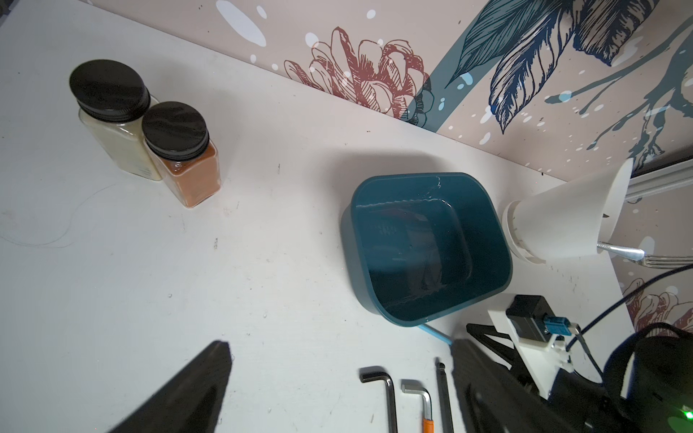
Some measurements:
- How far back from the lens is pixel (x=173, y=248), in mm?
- approximately 250 mm
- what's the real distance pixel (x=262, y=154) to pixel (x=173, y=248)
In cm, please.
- approximately 14.5 cm
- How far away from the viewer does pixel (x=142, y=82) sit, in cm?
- approximately 18.6 cm
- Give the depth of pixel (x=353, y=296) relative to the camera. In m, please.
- approximately 0.311 m
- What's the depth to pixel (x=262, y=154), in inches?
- approximately 12.6 in
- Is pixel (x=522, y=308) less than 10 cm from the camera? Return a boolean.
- false
